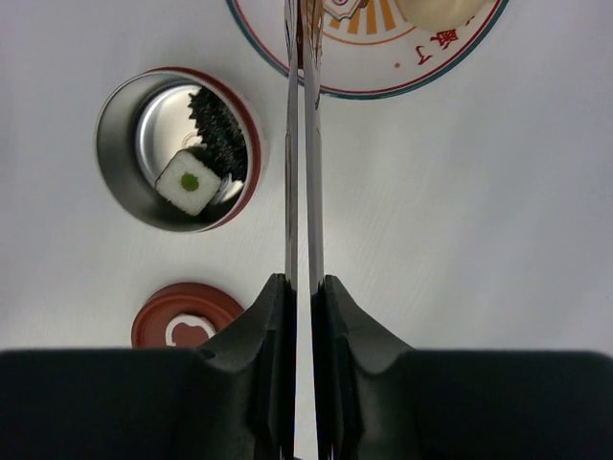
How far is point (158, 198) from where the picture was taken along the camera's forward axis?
0.30m

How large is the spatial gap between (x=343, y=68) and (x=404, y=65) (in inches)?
1.70

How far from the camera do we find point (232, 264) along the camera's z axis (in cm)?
33.4

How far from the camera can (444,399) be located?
3.2 cm

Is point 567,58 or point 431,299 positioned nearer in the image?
point 567,58

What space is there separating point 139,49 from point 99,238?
16.5 cm

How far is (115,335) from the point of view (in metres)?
0.37

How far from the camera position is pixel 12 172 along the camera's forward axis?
1.053ft

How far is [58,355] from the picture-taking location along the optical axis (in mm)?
35

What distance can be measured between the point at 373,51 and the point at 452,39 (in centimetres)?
5.4

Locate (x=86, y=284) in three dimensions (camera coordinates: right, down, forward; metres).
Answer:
(-0.212, 0.047, 0.352)

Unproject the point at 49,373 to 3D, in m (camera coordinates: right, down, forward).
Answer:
(-0.023, 0.013, 0.033)

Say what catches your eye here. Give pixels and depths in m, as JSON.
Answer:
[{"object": "white cube", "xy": [189, 182], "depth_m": 0.285}, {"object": "lunch box", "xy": [104, 158], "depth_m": 0.262}, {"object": "patterned plate", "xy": [403, 57], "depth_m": 0.263}]

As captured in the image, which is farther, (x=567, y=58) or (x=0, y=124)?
(x=0, y=124)

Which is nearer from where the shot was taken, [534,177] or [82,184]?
[534,177]

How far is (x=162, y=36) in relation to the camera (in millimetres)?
279

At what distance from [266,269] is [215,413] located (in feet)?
0.95

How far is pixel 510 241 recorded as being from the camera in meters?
0.31
